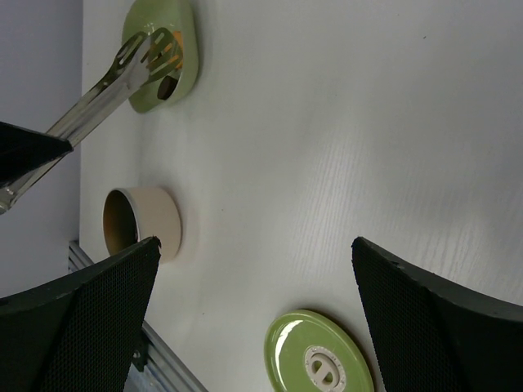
**How big is the sideways gap from the hand to the pale green dish at 148,15, and which way?
(A) 145 mm left
(B) 145 mm right**
(A)

**Forward distance along the gripper's pointing direction, fingertips to the pale green dish at 148,15?
(A) 377 mm
(B) 172 mm**
(A)

**Should you shift left or right to be lined up with the green lid at 309,350?
(A) right
(B) left**
(A)

